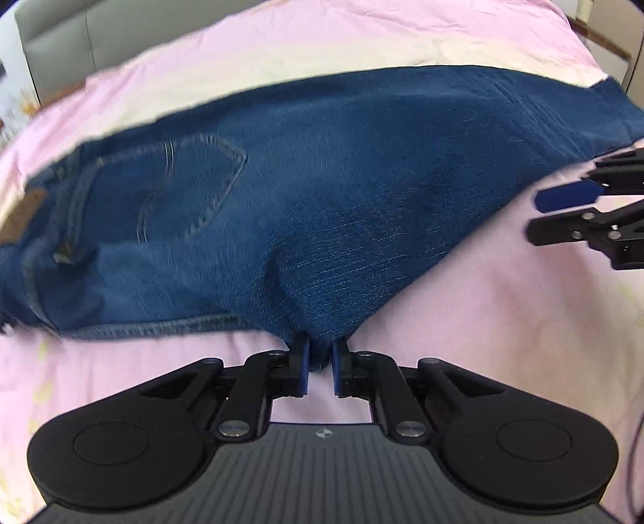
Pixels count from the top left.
### Which one's further back, the spot at (300, 242) or the spot at (408, 432)?
spot at (300, 242)

### How much is the distance from the spot at (85, 316) to the spot at (542, 164) in metres?
0.448

### the depth at the spot at (85, 316) in metres?
0.184

### How far would I have to move to get from the spot at (300, 242) to the spot at (96, 292) in a straight line in metres?
0.178

### How much is the distance from the spot at (87, 234) to the spot at (200, 290) in metres?
0.158

### Looking at this photo, what's the depth of the spot at (87, 234) in metres?
0.220

### What's the depth of the spot at (200, 290) in this frame in metres?
0.183

### From the camera's point of view, which is nearer: the spot at (96, 292) or the spot at (542, 164)?
spot at (96, 292)

